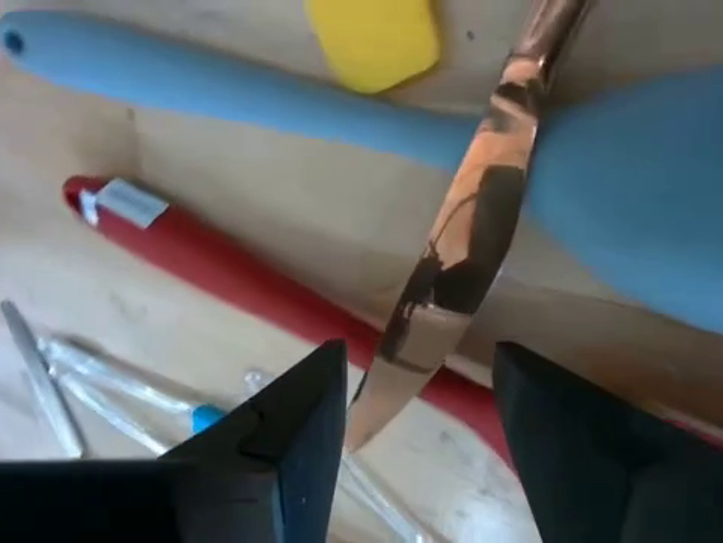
### If your eyes travel up the frame, which of the shiny metal knife at [457, 249] or the grey-blue spatula at [345, 112] is the final one they meet?
A) the grey-blue spatula
B) the shiny metal knife
A

### From the camera's view, to sweep the red handle at [240, 279] away from the gripper, do you sweep to the right?
A) no
B) yes
A

### If a wiper moved leftward across the whole photo, which would it pass later, the shiny metal knife at [457, 249] or the grey-blue spatula at [345, 112]?
A) the grey-blue spatula
B) the shiny metal knife
A

### If a tape measure were stretched from the red handle at [240, 279] to the shiny metal knife at [457, 249], which way would it unroll in the image, left or right?
A) right
B) left
A

